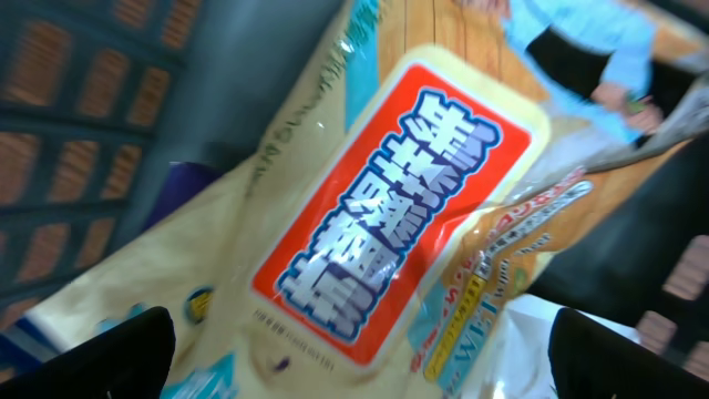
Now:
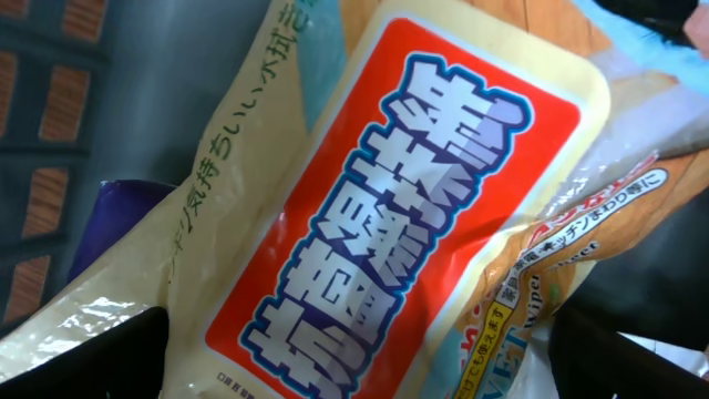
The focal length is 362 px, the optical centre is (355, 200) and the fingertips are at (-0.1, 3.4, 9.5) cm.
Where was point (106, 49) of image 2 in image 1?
[185, 56]
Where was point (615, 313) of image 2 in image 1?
[575, 300]
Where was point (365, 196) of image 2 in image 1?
[381, 183]
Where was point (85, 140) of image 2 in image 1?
[157, 127]
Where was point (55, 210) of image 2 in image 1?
[123, 180]
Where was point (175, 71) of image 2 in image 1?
[232, 79]
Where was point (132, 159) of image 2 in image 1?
[191, 146]
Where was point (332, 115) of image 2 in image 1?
[363, 124]
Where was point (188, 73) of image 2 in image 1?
[244, 80]
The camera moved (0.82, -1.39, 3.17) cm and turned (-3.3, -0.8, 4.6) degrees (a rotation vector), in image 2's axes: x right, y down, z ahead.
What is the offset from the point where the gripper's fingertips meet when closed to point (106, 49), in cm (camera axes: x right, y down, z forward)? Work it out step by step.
Same point in image 1: (185, 56)
Lens distortion: small
With the camera's turn undone = (185, 56) rotated by (3.3, 0.8, -4.6) degrees = (175, 47)
Shift in x = 175 - 106 = 69 px
Pixels from centre = 175 - 355 = -180 px
Depth = (focal length · move right - pixels from centre · move ahead) / shift = (362 · 0.82 - (-180) · 3.17) / 69 = (296.84 - (-570.6)) / 69 = 867.44 / 69 = 12.6 cm
Right of the camera = (x - centre x) · depth / focal length = (106 - 355) · 12.6 / 362 = -8.7 cm
Down from the camera = (y - centre y) · depth / focal length = (49 - 200) · 12.6 / 362 = -5.3 cm
Offset = (right, down, depth) - fingertips = (-8.7, -5.3, 12.6) - (-0.1, 3.4, 9.5) = (-8.6, -8.7, 3.1) cm
Between the fingers? no
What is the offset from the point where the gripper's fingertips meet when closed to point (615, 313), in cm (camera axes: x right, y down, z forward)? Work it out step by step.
Same point in image 1: (575, 300)
Lens distortion: small
With the camera's turn undone = (575, 300) rotated by (3.3, 0.8, -4.6) degrees = (586, 261)
Shift in y = 261 - 313 = -52 px
Pixels from centre = 261 - 200 = 61 px
Depth = (focal length · move down - pixels from centre · move ahead) / shift = (362 · (-1.39) - 61 · 3.17) / (-52) = (-503.18 - 193.37) / (-52) = -696.55 / (-52) = 13.4 cm
Right of the camera ≈ 9.8 cm
Down from the camera ≈ 4.2 cm
Offset = (right, down, depth) - fingertips = (9.8, 4.2, 13.4) - (-0.1, 3.4, 9.5) = (9.9, 0.8, 3.9) cm
Between the fingers? no
